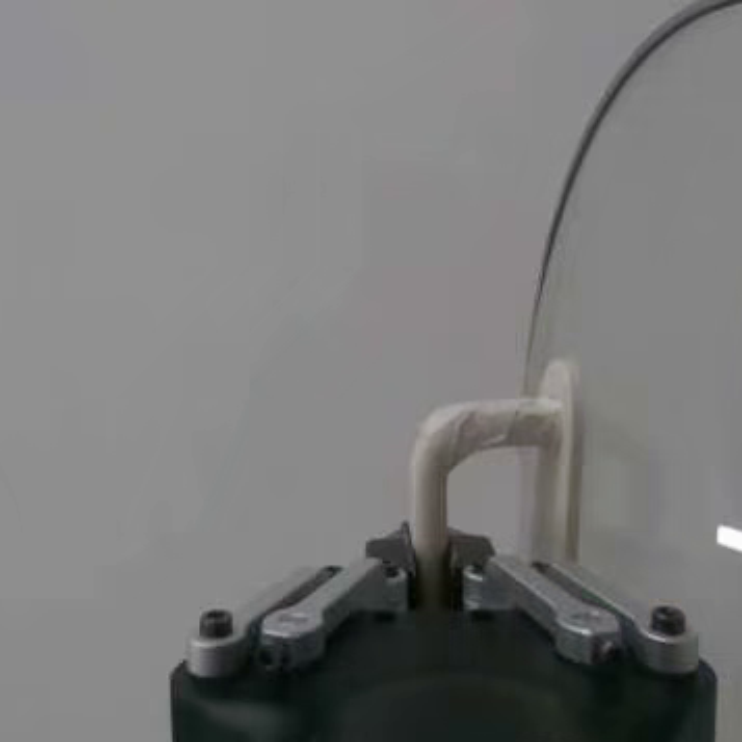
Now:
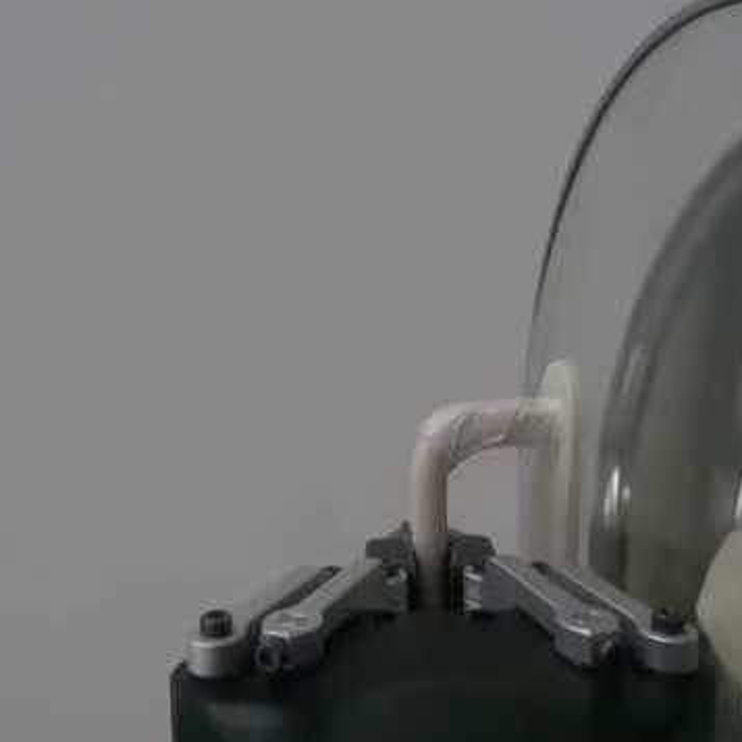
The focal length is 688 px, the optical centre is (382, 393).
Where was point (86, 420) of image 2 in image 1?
[384, 78]
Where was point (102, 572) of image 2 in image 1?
[400, 217]
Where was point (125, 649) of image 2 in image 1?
[420, 288]
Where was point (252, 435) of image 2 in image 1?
[545, 73]
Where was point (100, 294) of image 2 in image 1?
out of view
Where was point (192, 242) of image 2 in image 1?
out of view
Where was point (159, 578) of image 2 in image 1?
[452, 220]
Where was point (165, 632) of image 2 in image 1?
[457, 271]
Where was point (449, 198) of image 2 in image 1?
out of view
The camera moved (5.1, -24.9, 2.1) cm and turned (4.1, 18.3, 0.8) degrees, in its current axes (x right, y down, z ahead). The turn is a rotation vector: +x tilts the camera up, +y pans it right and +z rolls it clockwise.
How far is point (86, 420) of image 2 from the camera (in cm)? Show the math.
Match in image 1: (384, 78)
Lens distortion: small
Corrected for the turn = (384, 78) rotated by (-4.1, -18.3, -0.8) degrees = (156, 123)
Shift in y = 123 − 420 = -297 px
Pixels from centre = 123 − 393 = -270 px
Depth = (focal length × move down − pixels from centre × move ahead) / shift = (688 × (-24.9) − (-270) × 2.1) / (-297) = (-17131.2 − (-567)) / (-297) = -16564.2 / (-297) = 55.8 cm
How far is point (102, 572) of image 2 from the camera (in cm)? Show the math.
Match in image 1: (400, 217)
Lens distortion: small
Corrected for the turn = (400, 217) rotated by (-4.1, -18.3, -0.8) degrees = (173, 264)
Shift in y = 264 − 572 = -308 px
Pixels from centre = 264 − 393 = -129 px
Depth = (focal length × move down − pixels from centre × move ahead) / shift = (688 × (-24.9) − (-129) × 2.1) / (-308) = (-17131.2 − (-270.9)) / (-308) = -16860.3 / (-308) = 54.7 cm
